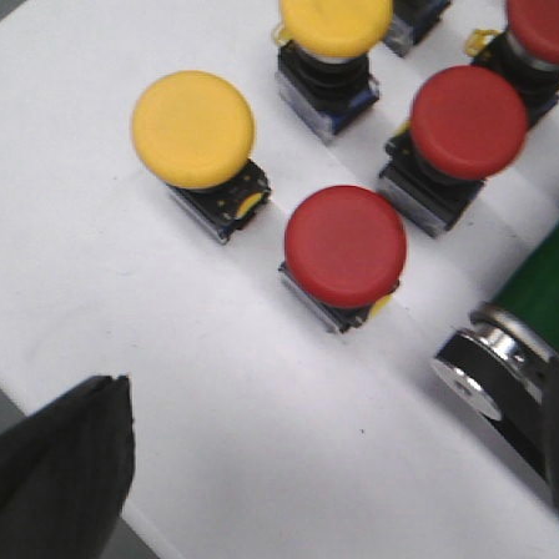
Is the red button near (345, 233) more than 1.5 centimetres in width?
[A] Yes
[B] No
A
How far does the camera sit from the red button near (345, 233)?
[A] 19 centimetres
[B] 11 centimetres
A
